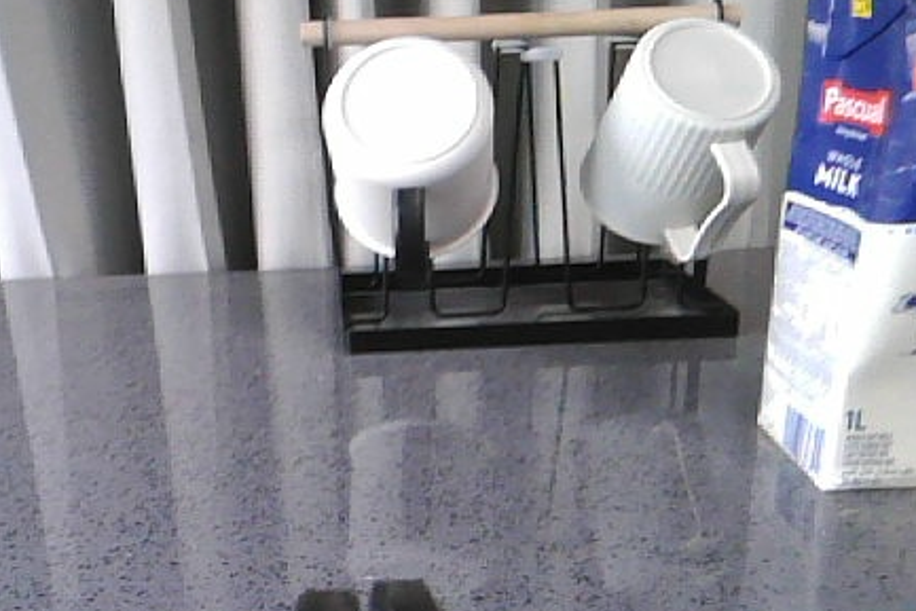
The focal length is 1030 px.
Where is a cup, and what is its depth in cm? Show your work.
Position in the image: (669, 165)
Edges: (611, 102), (756, 167)
Apparent span = sqrt((756 - 611)**2 + (167 - 102)**2) = 159 px
Actual span ~ 8.2 cm
Distance from the camera = focal length * actual span / apparent span = 1030 * 8.2 / 159 = 53.1 cm
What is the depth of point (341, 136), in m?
0.520
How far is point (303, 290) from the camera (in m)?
0.708
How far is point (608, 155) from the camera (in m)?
0.555
